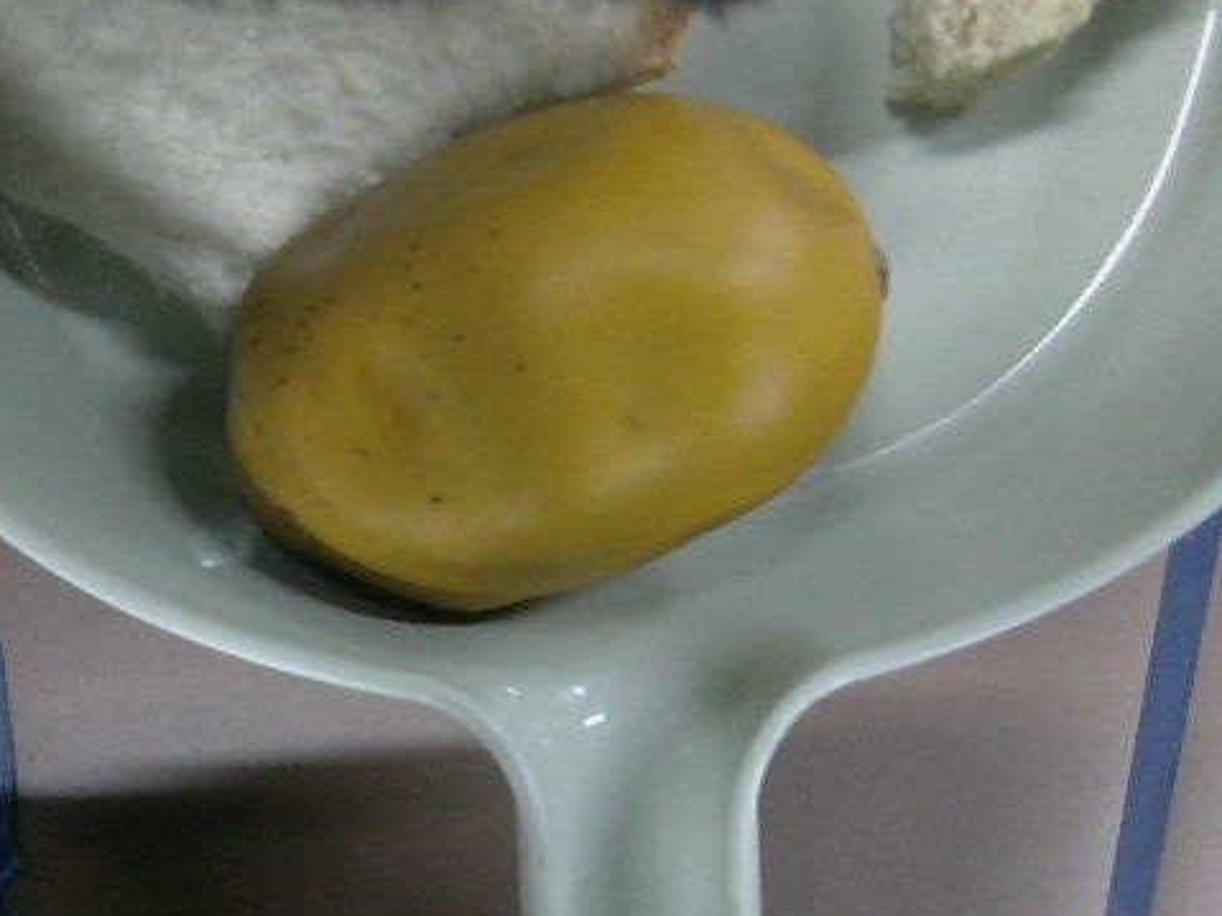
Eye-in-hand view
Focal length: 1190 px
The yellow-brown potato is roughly 6.4 cm across.
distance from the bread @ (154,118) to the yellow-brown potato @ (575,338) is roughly 7.7 cm
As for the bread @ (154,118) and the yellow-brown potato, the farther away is the bread.
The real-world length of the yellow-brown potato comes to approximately 9.4 cm.
